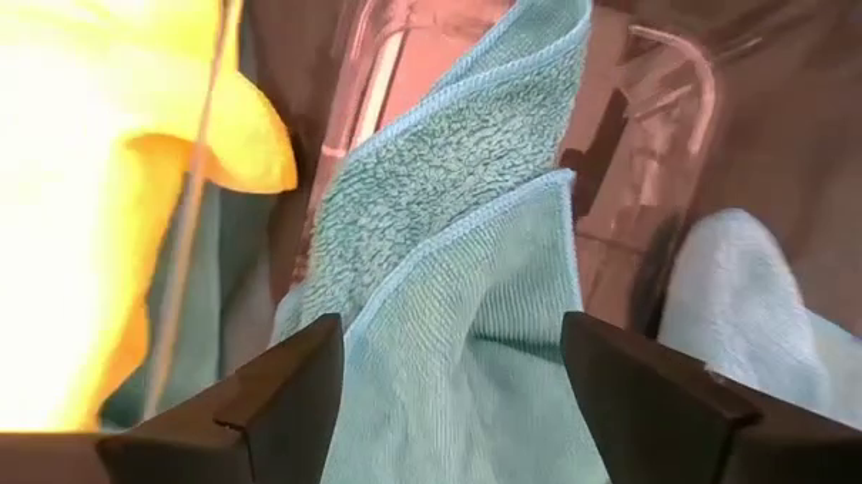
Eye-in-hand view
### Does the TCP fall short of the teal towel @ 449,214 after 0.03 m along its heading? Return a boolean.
true

